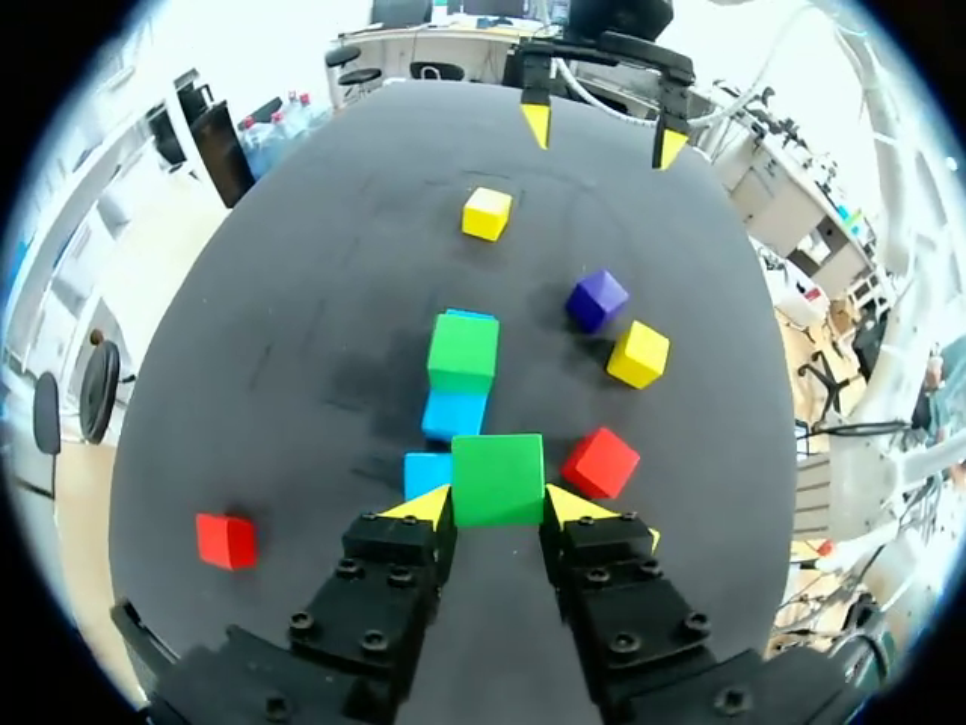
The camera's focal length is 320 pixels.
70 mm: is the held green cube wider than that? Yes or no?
no
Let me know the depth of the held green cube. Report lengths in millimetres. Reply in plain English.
Somewhere near 99 mm.
